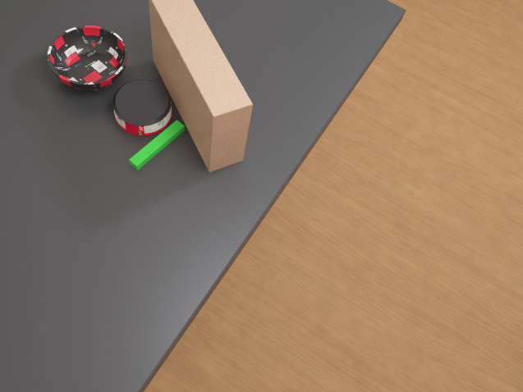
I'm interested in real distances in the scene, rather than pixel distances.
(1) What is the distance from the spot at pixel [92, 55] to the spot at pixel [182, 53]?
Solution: 221 mm
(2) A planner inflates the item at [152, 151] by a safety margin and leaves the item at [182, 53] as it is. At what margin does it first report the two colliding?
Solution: 5 mm
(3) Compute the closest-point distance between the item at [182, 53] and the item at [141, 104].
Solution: 9 mm
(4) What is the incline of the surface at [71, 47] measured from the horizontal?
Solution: 54 degrees
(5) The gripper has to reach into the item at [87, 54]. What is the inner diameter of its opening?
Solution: 108 mm
